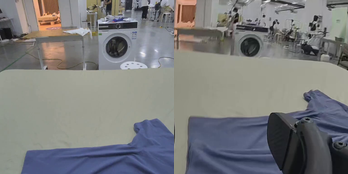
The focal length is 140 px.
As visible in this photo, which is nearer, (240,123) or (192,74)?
(240,123)

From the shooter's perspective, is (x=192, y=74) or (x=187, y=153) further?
(x=192, y=74)

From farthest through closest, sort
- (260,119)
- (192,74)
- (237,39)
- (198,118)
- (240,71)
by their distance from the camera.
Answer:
(237,39), (240,71), (192,74), (260,119), (198,118)

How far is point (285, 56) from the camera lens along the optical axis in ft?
14.532

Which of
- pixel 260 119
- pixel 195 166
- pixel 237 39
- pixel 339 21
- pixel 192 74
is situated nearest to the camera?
pixel 195 166

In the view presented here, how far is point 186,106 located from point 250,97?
10.38 inches

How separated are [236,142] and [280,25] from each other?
886.9cm

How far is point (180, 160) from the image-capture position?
0.256 m

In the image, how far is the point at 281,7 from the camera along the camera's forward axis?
7771 millimetres

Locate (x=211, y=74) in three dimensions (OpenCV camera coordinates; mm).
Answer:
(-272, -68, 726)

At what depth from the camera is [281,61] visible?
4.108ft

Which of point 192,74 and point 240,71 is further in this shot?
point 240,71

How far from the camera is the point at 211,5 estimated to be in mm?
5657

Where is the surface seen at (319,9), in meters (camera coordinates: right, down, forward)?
(3.499, -3.910, 6.461)

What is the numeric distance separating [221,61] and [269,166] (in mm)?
829

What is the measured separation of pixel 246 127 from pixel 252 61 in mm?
777

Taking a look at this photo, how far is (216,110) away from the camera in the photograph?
46.1cm

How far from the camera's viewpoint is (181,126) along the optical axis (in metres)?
0.344

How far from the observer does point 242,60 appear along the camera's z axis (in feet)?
3.514

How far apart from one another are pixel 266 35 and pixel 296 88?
1.778m

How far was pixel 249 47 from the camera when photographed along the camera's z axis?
235.0cm

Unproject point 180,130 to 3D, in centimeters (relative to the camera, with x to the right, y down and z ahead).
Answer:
(-21.2, 13.4, 33.1)

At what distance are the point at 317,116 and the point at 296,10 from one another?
9.301 metres
